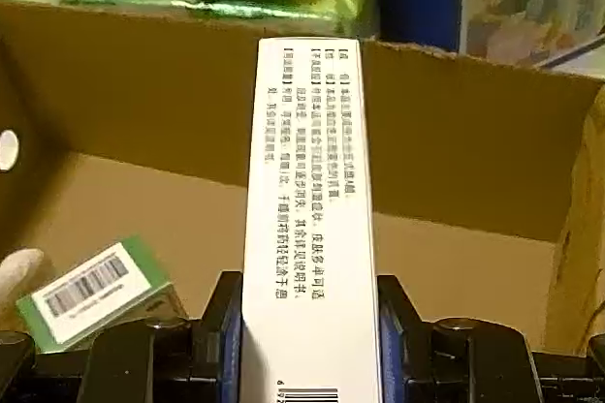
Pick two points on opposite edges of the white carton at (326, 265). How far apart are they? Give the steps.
True span ~ 2.3 cm
Opposite edges: (244, 265), (373, 265)
Apparent span = 373 - 244 = 129 px
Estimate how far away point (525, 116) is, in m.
0.322
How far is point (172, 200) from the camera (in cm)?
43.3
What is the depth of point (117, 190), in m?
0.441
